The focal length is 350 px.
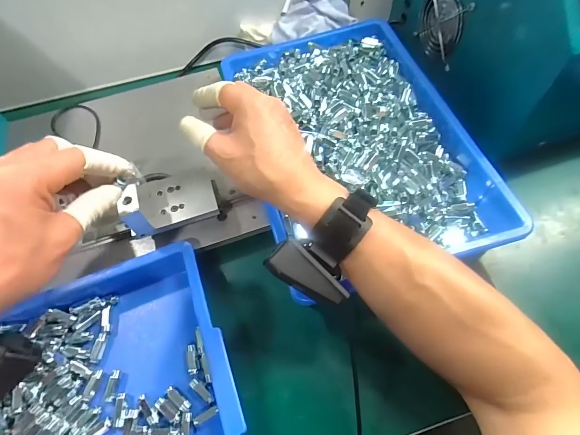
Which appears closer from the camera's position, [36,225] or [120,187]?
[36,225]

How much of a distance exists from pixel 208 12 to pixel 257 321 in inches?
18.55

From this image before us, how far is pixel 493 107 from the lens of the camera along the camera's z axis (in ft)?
1.519

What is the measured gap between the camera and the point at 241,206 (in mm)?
402

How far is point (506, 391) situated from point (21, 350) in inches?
13.10

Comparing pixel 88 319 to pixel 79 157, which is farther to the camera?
pixel 88 319

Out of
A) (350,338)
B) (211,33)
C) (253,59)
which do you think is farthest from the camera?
(211,33)

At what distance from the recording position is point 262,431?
32.4 centimetres

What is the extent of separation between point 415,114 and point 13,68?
0.554 metres

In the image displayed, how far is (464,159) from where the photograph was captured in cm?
39.4

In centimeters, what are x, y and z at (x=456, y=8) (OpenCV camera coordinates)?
(19.8, -24.9, 41.3)

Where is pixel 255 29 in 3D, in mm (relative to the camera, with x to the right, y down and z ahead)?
(-53, -287, 529)

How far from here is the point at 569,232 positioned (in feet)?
1.291

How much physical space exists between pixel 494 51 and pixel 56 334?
0.636 metres

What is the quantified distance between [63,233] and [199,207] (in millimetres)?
146

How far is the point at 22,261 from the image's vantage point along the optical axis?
21.3cm

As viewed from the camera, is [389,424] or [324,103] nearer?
[389,424]

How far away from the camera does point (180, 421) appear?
1.031 ft

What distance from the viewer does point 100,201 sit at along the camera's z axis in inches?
10.56

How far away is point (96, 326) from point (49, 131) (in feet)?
0.973

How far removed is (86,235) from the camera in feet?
1.254

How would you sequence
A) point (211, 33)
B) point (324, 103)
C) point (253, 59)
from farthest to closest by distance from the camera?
point (211, 33), point (253, 59), point (324, 103)

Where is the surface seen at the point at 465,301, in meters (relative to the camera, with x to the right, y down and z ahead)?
(0.131, 0.062, 0.258)
